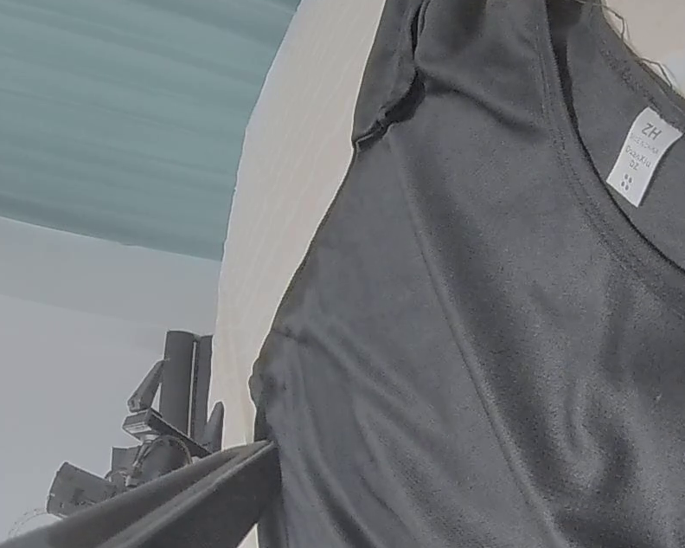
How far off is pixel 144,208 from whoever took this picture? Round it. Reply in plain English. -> From the lens, pixel 144,208 is about 93 inches away.
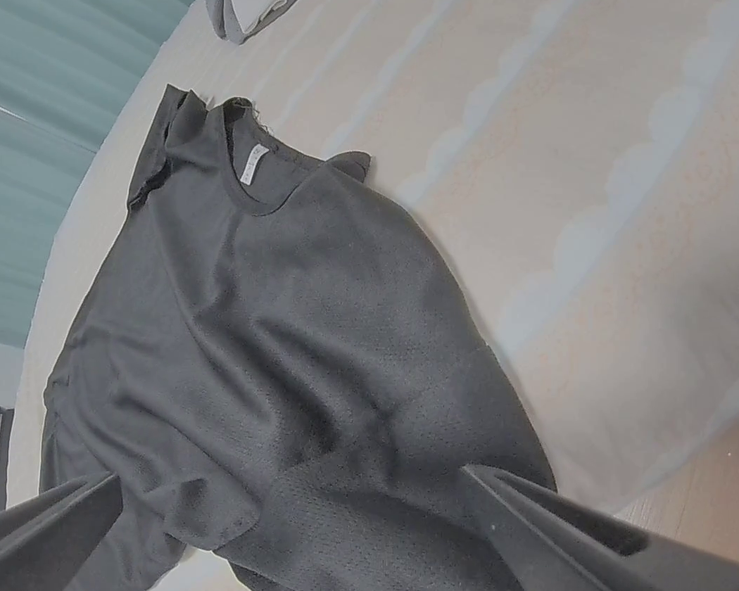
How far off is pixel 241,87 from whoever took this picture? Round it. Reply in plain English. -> From the lens, pixel 241,87 is about 13 inches away.
